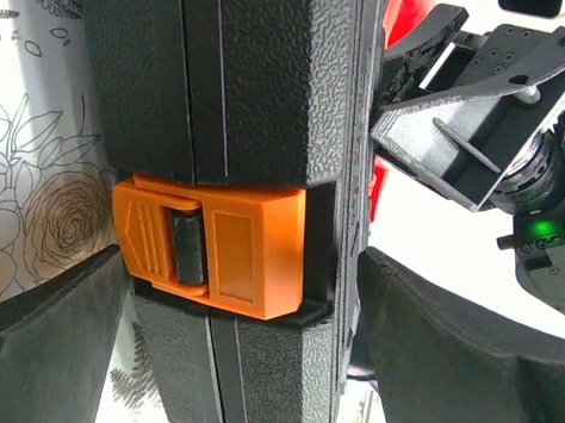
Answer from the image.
1. Looking at this photo, is point (368, 268) or point (296, 190) farther from where the picture was taken?
a: point (296, 190)
b: point (368, 268)
b
2. Using depth, how far is point (368, 268) from point (466, 14)?
a: 215 mm
b: 48 mm
c: 102 mm
a
3. How far is point (302, 55) located from point (229, 153)?
a: 13 mm
b: 29 mm
c: 63 mm
b
4. Give me the range from the camera to point (76, 118).
a: 90 mm
b: 62 mm
c: 131 mm
d: 191 mm
c
5. Could you estimate how far point (229, 153) is from the camera?
a: 245 mm
b: 24 mm
c: 52 mm
d: 113 mm
d
